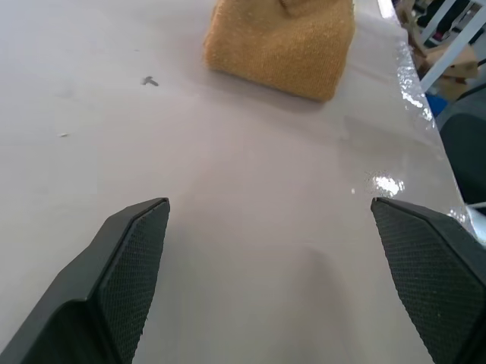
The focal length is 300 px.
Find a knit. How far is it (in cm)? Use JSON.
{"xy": [287, 45], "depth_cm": 16.2}
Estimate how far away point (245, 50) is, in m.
0.165
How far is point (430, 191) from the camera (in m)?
0.160
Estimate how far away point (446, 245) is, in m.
0.066
